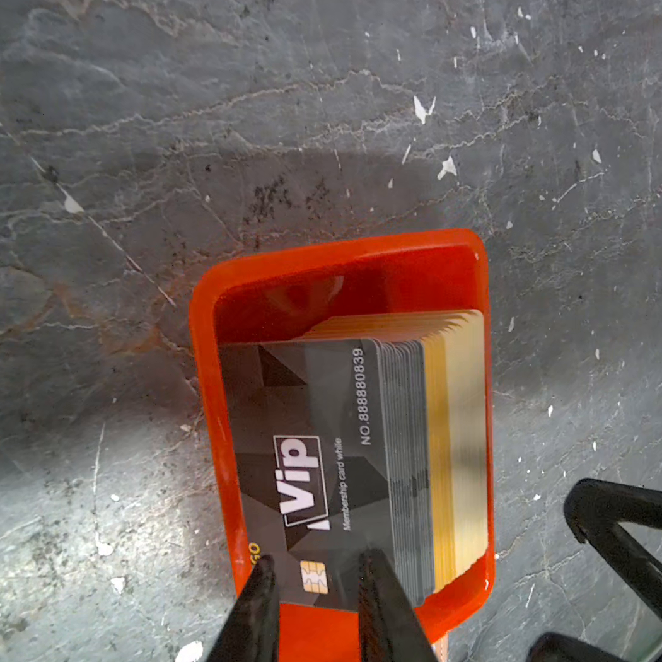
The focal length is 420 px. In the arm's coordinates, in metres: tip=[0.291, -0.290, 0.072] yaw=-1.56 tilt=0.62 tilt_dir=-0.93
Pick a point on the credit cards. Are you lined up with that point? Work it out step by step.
Credit cards: pixel (307, 441)
Spot straight below the gripper: (242, 495)
Offset right in the picture ≈ 0.016 m
Offset up in the picture ≈ 0.018 m
Picture right, in the arm's axes = (cos(yaw), sin(yaw)) = (cos(-1.56), sin(-1.56)) = (0.011, -1.000)
Picture up, in the arm's axes = (-sin(yaw), cos(yaw)) = (1.000, 0.011)
Move = offset right · picture right + offset up · picture up = 0.016 · (0.011, -1.000) + 0.018 · (1.000, 0.011) = (0.018, -0.016) m
Target = tip + move = (0.291, -0.290) + (0.018, -0.016) = (0.309, -0.306) m
Length of the move = √(0.018² + (-0.016)²) = 0.024 m
Lined up (within 0.02 m)? 0.024 ≥ 0.02, so no
